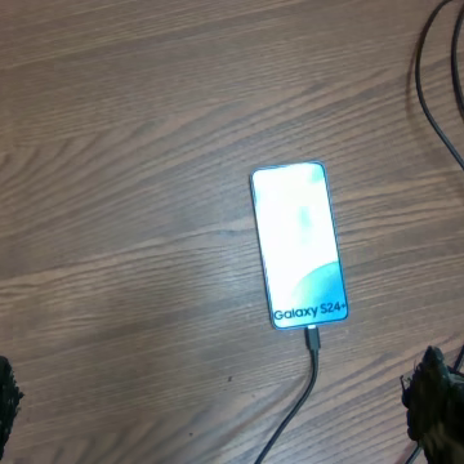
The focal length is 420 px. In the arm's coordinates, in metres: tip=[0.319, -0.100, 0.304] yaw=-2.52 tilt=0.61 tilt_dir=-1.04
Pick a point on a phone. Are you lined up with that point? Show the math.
Phone: pixel (289, 187)
Where the gripper would land, going straight down: (198, 317)
Offset right in the image ≈ 0.088 m
Offset up in the image ≈ 0.126 m
Image right, in the arm's axes = (cos(yaw), sin(yaw)) = (cos(-2.52), sin(-2.52)) = (-0.813, -0.582)
Image up, in the arm's axes = (-sin(yaw), cos(yaw)) = (0.582, -0.813)
Move = offset right * image right + offset up * image up = 0.088 * (-0.813, -0.582) + 0.126 * (0.582, -0.813) = (0.002, -0.154) m
Target = tip + move = (0.319, -0.100) + (0.002, -0.154) = (0.321, -0.254) m
Length of the move = sqrt(0.002^2 + (-0.154)^2) = 0.154 m
Lined up (within 0.02 m)? 0.154 >= 0.02, so no
